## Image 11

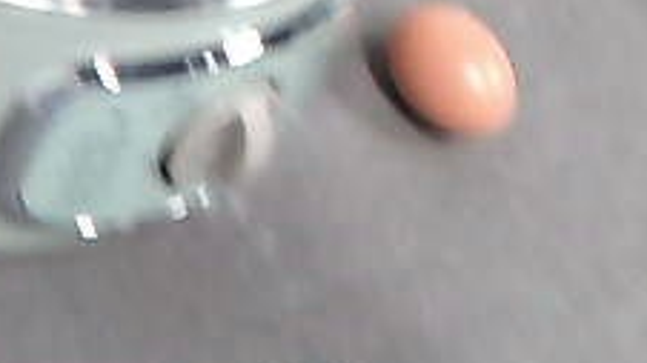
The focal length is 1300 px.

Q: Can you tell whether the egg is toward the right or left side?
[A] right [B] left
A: [A]
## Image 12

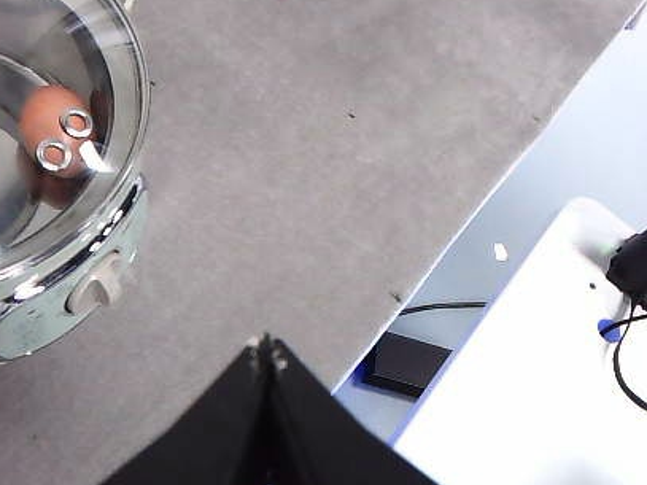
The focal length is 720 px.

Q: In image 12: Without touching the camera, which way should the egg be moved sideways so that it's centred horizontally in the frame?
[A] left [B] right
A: [B]
